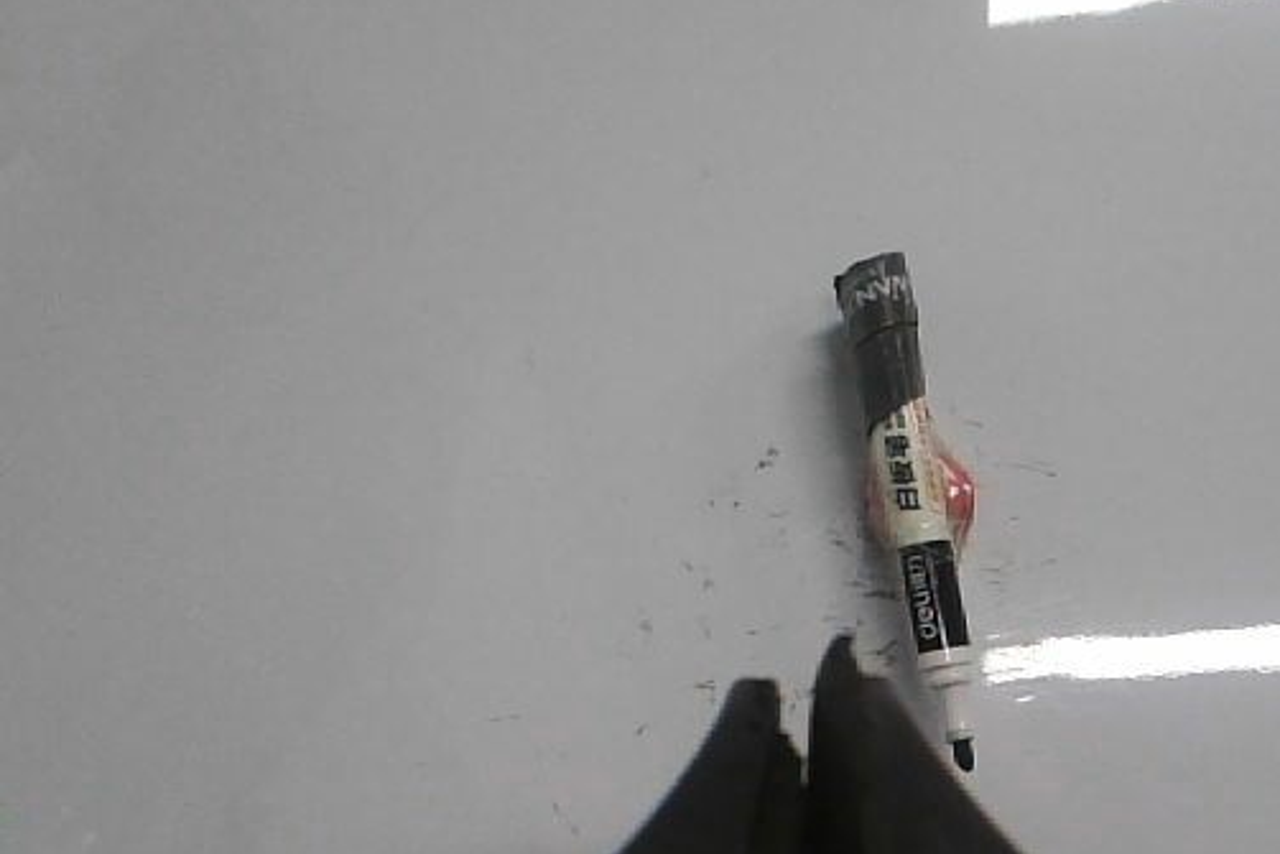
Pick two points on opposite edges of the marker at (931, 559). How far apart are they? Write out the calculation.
True span ≈ 13.6 cm
Edge pixels: (881, 256), (966, 767)
Span in pixels = √((966 − 881)² + (767 − 256)²) = 518 px
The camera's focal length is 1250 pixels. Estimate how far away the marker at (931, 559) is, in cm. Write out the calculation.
Depth = focal length × true span / span in pixels = 1250 × 13.6 / 518 = 32.8 cm
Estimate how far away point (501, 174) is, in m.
0.380
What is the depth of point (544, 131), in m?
0.382
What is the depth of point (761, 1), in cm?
38.7
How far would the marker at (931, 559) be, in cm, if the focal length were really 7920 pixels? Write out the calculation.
Depth = focal length × true span / span in pixels = 7920 × 13.6 / 518 = 207.9 cm
